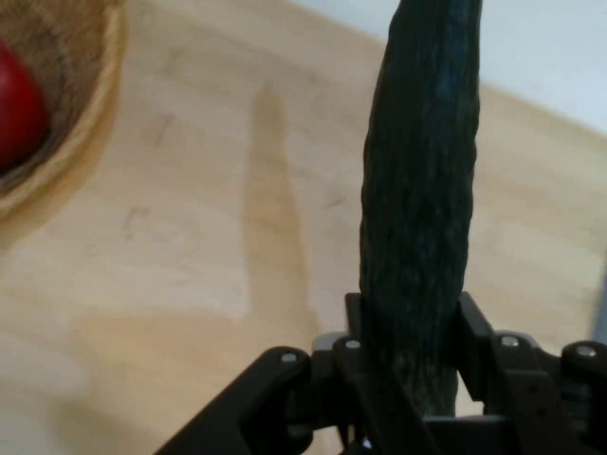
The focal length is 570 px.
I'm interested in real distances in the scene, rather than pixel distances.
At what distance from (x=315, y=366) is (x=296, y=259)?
0.686 feet

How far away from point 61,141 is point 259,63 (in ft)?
0.44

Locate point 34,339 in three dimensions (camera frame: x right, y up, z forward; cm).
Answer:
(-14.5, -6.1, 31.2)

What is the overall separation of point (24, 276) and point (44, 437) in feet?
0.28

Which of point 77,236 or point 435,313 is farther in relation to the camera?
point 77,236

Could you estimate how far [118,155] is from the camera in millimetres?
351

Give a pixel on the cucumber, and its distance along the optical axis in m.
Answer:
(423,209), 0.152 m

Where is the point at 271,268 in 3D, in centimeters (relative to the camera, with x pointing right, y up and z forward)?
(-2.0, -2.5, 34.6)

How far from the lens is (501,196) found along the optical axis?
0.39 meters

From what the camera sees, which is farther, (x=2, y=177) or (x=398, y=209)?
(x=2, y=177)

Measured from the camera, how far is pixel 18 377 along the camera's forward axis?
12.09 inches

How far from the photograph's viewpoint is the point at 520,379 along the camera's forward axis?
0.370 ft

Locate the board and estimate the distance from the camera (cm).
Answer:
(190, 245), 33.9 cm

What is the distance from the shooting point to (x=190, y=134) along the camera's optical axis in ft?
1.18

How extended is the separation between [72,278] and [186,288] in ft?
0.20

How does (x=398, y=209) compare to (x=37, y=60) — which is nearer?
(x=398, y=209)

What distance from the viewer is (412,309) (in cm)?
15.8

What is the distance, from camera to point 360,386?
0.372 feet

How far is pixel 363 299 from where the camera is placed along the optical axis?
0.551 ft
